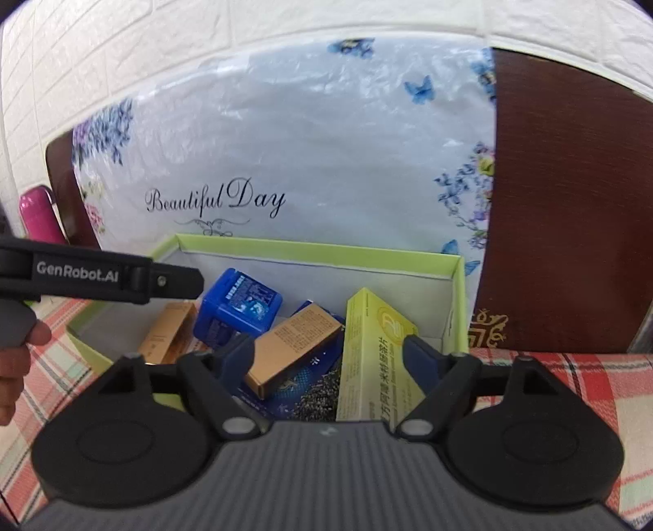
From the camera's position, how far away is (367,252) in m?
0.228

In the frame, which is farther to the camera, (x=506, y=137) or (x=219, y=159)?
(x=219, y=159)

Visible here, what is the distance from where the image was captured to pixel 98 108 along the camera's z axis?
0.872ft

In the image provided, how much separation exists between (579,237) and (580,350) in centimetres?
12.6

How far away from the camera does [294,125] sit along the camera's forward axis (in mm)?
200

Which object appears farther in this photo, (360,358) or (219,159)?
(219,159)

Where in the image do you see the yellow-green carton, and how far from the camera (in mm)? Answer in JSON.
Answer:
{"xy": [376, 351], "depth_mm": 187}

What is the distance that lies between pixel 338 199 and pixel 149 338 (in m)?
0.196

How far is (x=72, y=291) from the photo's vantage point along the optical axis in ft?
0.267

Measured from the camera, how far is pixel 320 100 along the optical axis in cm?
18.6

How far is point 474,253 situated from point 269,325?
166mm

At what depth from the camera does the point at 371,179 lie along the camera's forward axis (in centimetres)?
20.5

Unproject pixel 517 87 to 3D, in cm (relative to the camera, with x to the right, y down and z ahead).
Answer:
(12.2, -11.4, 14.1)

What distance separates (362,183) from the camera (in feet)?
0.682

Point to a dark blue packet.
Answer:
[302,392]

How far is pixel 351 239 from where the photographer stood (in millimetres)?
233

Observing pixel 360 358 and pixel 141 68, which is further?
pixel 141 68

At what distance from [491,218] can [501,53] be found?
117 millimetres

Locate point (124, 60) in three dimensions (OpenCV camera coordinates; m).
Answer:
(-0.229, -0.231, 0.224)

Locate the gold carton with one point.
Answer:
(294, 349)
